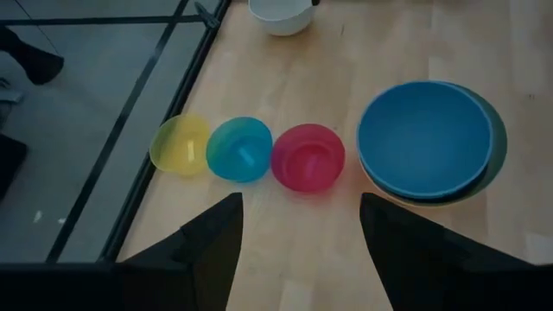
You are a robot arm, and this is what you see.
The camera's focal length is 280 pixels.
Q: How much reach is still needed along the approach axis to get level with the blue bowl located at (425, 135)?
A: 264 millimetres.
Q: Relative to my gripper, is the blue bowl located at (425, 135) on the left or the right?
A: Right.
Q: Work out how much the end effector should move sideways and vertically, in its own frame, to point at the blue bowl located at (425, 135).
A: Right by 185 millimetres / down by 42 millimetres.
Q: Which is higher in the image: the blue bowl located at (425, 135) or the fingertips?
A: The blue bowl located at (425, 135).
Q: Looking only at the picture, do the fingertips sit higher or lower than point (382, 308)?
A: Higher.
